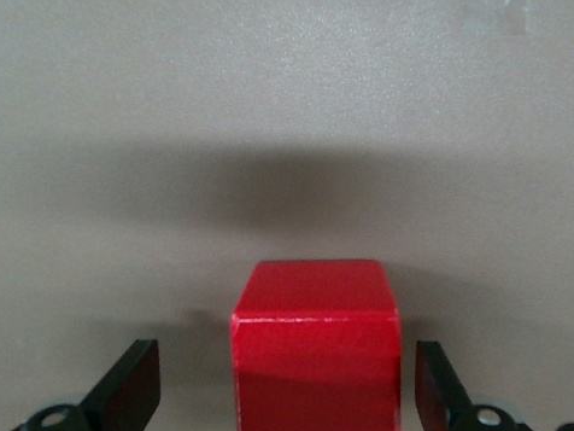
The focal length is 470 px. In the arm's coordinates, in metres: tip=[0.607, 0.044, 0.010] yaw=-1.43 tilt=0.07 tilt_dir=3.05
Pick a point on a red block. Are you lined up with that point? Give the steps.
Red block: pixel (315, 324)
Where the gripper would land: (287, 354)
Offset right in the picture ≈ 0.011 m
Offset up in the picture ≈ 0.025 m
Picture right, in the arm's axes = (cos(yaw), sin(yaw)) = (cos(-1.43), sin(-1.43)) = (0.140, -0.990)
Picture up, in the arm's axes = (-sin(yaw), cos(yaw)) = (0.990, 0.140)
Move = offset right × picture right + offset up × picture up = 0.011 × (0.140, -0.990) + 0.025 × (0.990, 0.140) = (0.026, -0.007) m
Target = tip + move = (0.607, 0.044) + (0.026, -0.007) = (0.633, 0.037) m
Length of the move = √(0.026² + (-0.007)²) = 0.027 m
Lined up (within 0.02 m)? 0.027 ≥ 0.02, so no
